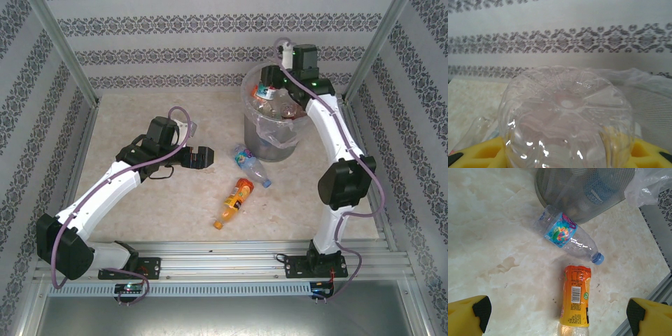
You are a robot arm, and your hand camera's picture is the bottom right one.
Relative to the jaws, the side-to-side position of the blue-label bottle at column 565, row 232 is 0.6 inches right.
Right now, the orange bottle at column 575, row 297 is 7.9 inches from the gripper tips.
